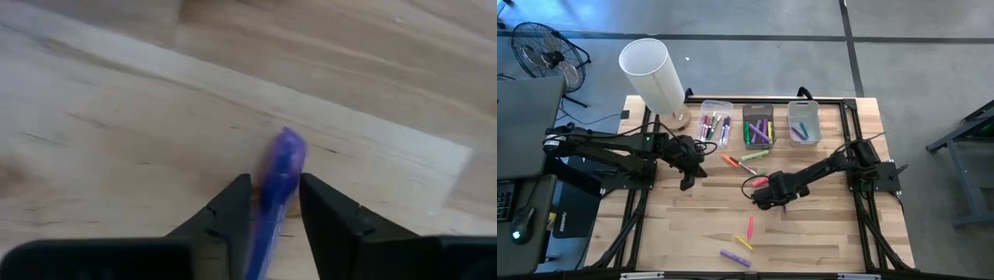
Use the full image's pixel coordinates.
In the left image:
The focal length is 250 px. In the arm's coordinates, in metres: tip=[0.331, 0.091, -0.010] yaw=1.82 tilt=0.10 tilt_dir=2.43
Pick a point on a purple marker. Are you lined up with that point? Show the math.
Purple marker: at (284, 152)
Going straight down, the gripper lands at: (278, 183)
Error right in the image ≈ 0.002 m
Error up in the image ≈ 0.015 m
Image right, in the arm's axes = (cos(yaw), sin(yaw)) = (cos(1.82), sin(1.82)) = (-0.247, 0.969)
Image up, in the arm's axes = (-sin(yaw), cos(yaw)) = (-0.969, -0.247)
Move = error right * image right + error up * image up = 0.002 * (-0.247, 0.969) + 0.015 * (-0.969, -0.247) = (-0.015, -0.002) m
Target = tip + move = (0.331, 0.091) + (-0.015, -0.002) = (0.316, 0.089) m
Distance to move = sqrt((-0.015)^2 + (-0.002)^2) = 0.015 m
Lined up (within 0.02 m)? 0.015 < 0.02, so yes
